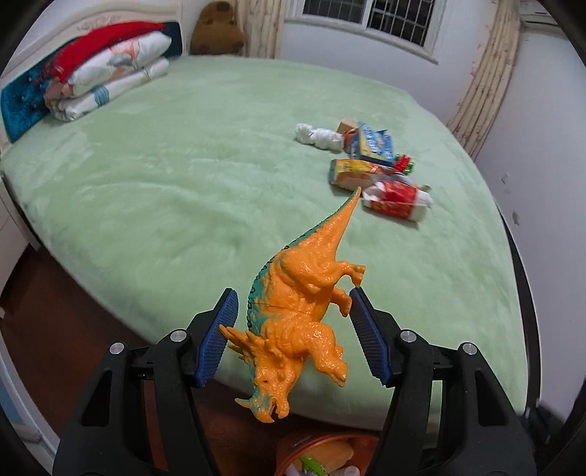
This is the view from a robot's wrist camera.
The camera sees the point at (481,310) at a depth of 19.4 cm.
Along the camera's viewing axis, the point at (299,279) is 9.4 cm out.
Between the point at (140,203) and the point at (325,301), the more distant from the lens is the point at (140,203).
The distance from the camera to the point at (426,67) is 140.4 cm.
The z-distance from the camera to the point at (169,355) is 6.0 cm.
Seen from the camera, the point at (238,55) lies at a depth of 171.6 cm.
